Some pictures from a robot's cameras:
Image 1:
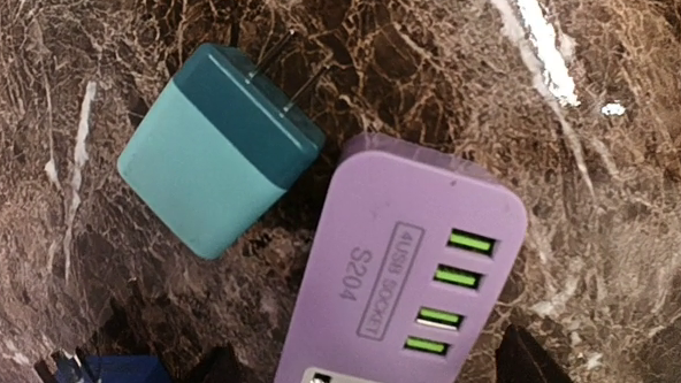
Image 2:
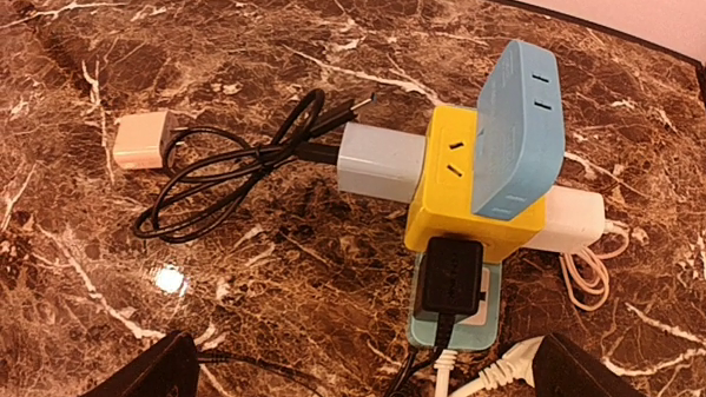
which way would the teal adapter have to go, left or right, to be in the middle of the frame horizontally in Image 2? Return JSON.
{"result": "left"}
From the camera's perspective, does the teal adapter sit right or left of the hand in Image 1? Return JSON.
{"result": "left"}
